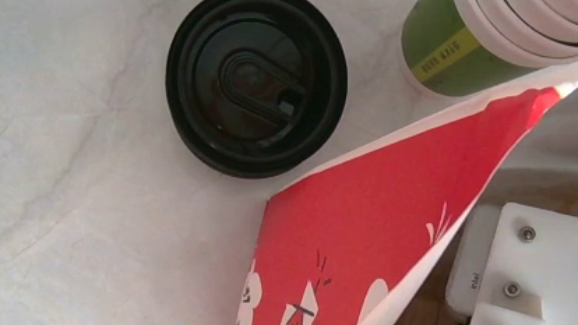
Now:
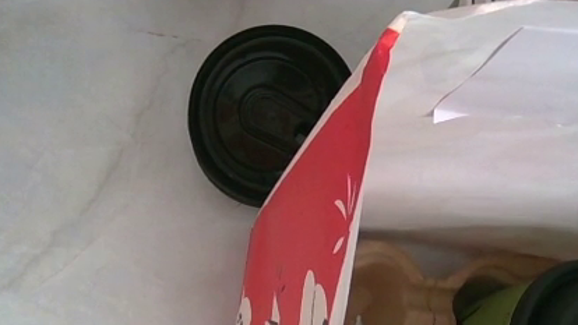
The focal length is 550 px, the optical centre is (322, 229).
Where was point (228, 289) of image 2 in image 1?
[211, 262]
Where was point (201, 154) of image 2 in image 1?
[181, 123]
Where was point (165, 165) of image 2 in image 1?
[142, 133]
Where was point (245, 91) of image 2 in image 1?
[225, 55]
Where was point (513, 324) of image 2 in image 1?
moved
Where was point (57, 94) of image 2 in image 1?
[26, 57]
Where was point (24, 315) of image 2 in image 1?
out of view
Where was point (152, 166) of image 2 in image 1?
[129, 135]
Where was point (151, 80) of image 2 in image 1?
[126, 43]
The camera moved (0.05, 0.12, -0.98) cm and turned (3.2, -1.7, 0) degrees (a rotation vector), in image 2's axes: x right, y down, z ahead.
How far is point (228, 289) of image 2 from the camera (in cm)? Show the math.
Match in image 1: (211, 262)
Lens distortion: small
Corrected for the turn = (211, 262) rotated by (-3.2, 1.7, 0) degrees = (227, 293)
Shift in y = 293 - 289 = 4 px, too small to triangulate
Estimated depth ≈ 32.6 cm
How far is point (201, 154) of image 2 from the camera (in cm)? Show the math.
Match in image 1: (181, 123)
Lens distortion: small
Corrected for the turn = (181, 123) rotated by (-3.2, 1.7, 0) degrees = (199, 155)
Shift in x = 199 - 201 = -2 px, too small to triangulate
Estimated depth ≈ 28.1 cm
